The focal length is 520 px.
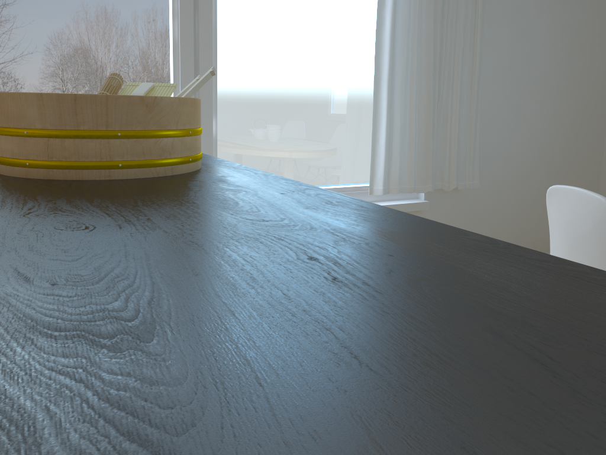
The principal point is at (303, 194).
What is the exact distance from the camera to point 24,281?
369mm

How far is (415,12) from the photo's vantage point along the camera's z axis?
276 cm

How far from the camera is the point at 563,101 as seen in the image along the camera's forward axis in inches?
141

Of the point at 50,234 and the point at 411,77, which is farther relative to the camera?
the point at 411,77

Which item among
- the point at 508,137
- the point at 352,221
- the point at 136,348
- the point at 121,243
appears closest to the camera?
the point at 136,348

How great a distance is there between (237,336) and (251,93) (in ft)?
7.83

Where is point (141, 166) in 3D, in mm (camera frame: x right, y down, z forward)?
(-272, -46, 880)

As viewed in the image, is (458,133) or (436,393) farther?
(458,133)

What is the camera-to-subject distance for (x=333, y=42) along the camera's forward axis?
2771 millimetres

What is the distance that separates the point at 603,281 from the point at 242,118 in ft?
7.55

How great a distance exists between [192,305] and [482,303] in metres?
0.19

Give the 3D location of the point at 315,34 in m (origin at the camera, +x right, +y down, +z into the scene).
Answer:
(0.06, -0.83, 2.71)

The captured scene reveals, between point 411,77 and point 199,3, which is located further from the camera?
point 411,77

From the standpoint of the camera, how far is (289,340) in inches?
11.3

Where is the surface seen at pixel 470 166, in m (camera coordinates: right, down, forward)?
(1.01, -0.17, 3.14)

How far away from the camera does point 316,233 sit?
531 millimetres

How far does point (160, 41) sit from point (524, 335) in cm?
232

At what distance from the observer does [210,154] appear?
2.51 m

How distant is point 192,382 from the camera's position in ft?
0.79

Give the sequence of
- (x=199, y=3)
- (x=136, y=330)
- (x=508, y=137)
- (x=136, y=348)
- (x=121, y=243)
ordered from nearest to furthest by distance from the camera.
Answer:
1. (x=136, y=348)
2. (x=136, y=330)
3. (x=121, y=243)
4. (x=199, y=3)
5. (x=508, y=137)

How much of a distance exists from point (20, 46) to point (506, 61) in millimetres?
2682

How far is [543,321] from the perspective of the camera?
32 centimetres

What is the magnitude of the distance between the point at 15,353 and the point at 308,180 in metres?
2.58
